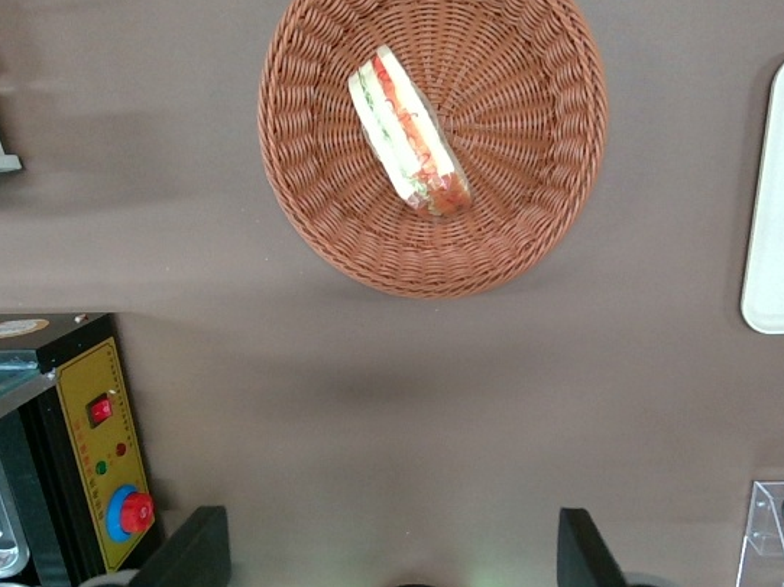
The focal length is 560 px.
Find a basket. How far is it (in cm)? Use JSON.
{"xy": [522, 200], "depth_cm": 52.4}
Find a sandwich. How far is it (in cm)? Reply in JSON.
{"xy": [408, 135], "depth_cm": 43.0}
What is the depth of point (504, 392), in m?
0.608
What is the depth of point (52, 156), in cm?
53.9
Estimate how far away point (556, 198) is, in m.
0.501
